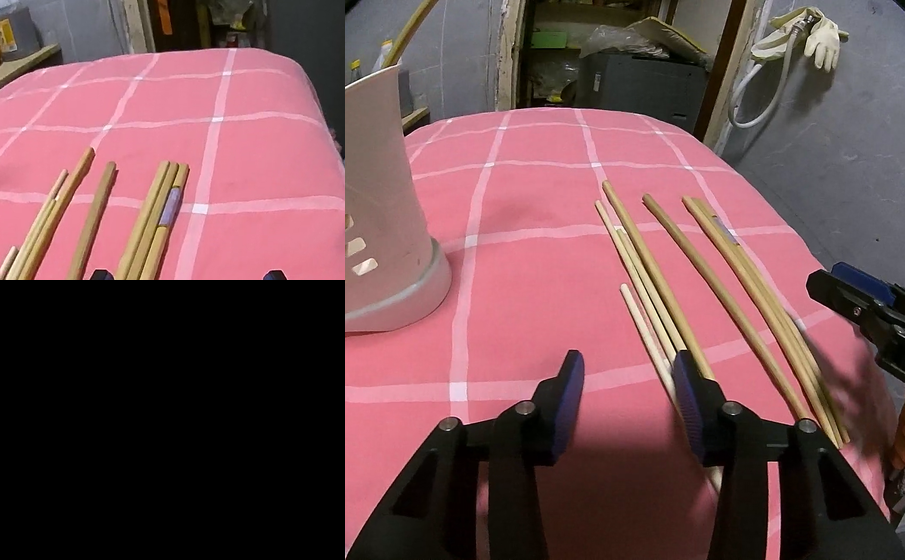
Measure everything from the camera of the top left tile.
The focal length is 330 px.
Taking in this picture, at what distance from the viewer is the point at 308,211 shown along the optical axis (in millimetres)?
188

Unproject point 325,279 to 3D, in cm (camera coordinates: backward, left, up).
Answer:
(-14.1, -7.8, -6.8)

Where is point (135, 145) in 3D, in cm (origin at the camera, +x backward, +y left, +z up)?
(-28.5, 3.2, -0.4)

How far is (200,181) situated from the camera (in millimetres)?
231

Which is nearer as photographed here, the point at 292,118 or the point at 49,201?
the point at 49,201

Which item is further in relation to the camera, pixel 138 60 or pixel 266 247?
pixel 138 60

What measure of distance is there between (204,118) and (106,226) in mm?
141

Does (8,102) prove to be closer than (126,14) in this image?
Yes

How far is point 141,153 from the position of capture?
0.273m

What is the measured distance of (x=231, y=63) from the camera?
406 mm

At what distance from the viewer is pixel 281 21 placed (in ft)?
3.443

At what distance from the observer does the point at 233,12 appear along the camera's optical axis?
191.4cm

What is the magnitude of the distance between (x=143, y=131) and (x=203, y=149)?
69 mm

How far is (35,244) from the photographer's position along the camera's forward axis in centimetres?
19.7

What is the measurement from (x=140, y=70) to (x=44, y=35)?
594mm

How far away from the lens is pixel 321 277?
0.143m

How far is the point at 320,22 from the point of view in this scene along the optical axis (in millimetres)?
1021

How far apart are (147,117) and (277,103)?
0.416 ft

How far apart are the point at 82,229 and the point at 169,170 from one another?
0.078 metres

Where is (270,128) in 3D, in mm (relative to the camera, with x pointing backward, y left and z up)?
(-268, -82, 11)

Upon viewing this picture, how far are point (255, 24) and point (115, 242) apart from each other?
1576 millimetres

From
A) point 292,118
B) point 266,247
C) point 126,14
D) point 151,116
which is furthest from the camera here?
point 126,14

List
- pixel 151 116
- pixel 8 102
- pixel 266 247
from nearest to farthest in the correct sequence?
1. pixel 266 247
2. pixel 151 116
3. pixel 8 102
